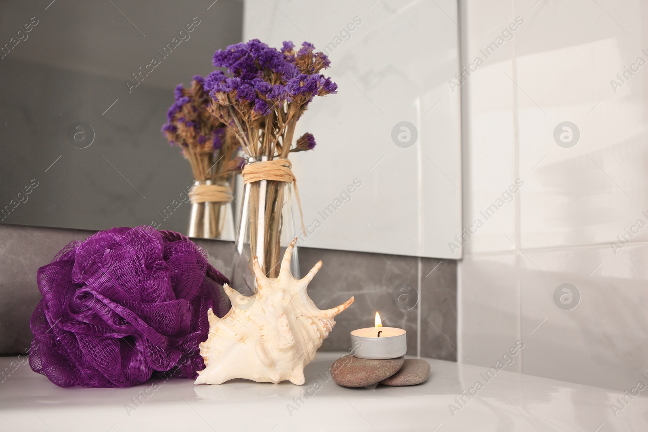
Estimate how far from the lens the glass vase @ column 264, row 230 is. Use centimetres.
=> The camera is 46.7 cm from the glass vase @ column 264, row 230.
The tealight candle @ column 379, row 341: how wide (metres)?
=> It's about 0.038 m across.
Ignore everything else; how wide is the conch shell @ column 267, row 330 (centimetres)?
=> Just about 11.3 cm.
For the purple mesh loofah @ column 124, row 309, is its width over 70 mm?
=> yes
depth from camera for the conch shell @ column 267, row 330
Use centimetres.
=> Close to 38.5 cm.
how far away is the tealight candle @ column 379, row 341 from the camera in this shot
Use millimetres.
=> 405 mm from the camera.
